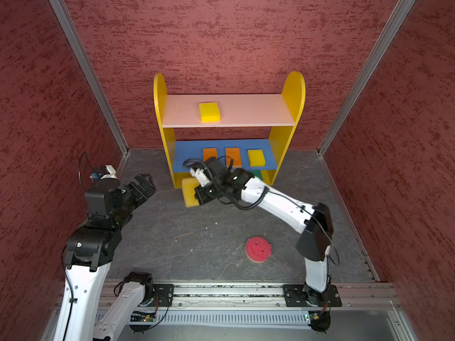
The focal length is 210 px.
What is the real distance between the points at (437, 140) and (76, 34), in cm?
129.4
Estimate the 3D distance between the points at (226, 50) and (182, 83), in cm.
24.0
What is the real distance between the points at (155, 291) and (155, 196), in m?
0.42
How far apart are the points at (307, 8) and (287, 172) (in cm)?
71.9
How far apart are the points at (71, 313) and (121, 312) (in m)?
0.20
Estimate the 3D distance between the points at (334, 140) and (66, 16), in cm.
134.2
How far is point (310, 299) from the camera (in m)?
0.67
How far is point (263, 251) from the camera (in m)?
0.83
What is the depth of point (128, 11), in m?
0.74
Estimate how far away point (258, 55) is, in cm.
85.2
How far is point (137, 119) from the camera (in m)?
1.11
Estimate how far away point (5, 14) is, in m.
0.56
